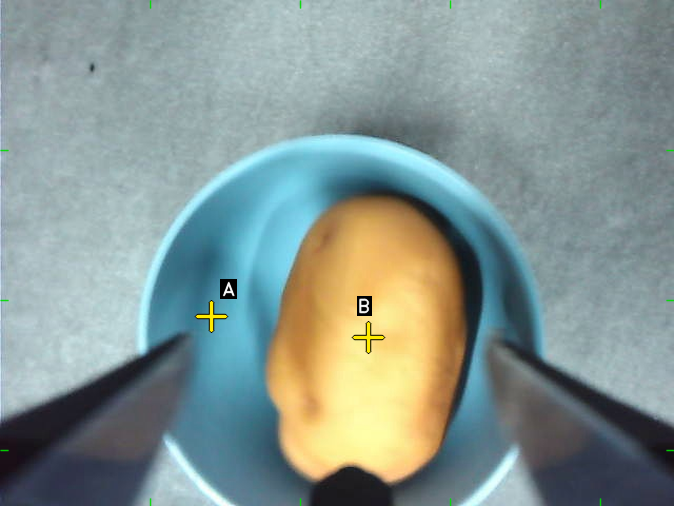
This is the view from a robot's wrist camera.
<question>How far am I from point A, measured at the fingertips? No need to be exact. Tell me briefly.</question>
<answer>Distance from the fingertips to point A: 7 cm.</answer>
